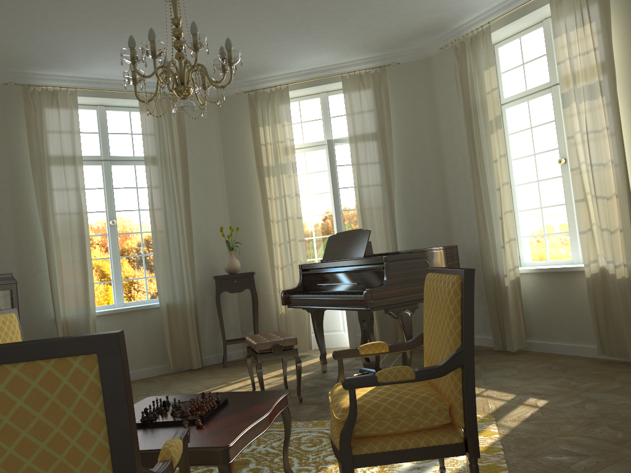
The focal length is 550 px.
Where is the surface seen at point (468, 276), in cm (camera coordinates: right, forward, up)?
(64, 228, -17)

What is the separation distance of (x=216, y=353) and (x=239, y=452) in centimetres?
484

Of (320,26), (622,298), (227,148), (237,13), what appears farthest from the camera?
(227,148)

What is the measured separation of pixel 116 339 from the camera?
120 centimetres

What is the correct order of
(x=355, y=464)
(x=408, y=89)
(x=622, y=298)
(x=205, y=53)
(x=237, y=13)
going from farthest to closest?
1. (x=408, y=89)
2. (x=205, y=53)
3. (x=237, y=13)
4. (x=622, y=298)
5. (x=355, y=464)

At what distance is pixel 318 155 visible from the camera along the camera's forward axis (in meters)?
7.33

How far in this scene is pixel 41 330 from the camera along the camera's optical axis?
6019 mm

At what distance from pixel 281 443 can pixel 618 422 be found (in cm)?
212

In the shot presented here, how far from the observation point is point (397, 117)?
6768 mm

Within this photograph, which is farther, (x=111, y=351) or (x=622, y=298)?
(x=622, y=298)

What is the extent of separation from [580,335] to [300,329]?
3.21m

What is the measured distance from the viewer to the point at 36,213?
6099 mm

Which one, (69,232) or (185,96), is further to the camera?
(69,232)

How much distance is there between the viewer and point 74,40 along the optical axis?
5.40 m

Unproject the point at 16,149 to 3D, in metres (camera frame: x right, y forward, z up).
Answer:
(-3.31, 6.05, 0.97)

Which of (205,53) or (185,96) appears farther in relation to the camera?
(205,53)

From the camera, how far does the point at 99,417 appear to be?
1.22 m

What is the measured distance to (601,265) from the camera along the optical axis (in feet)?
16.2

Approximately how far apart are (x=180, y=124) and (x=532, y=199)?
428cm

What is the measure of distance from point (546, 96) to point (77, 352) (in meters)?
5.65

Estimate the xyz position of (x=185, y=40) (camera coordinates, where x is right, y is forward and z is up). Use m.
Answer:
(-0.70, 2.92, 1.05)

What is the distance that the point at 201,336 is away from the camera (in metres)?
6.94

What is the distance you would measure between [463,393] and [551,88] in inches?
173
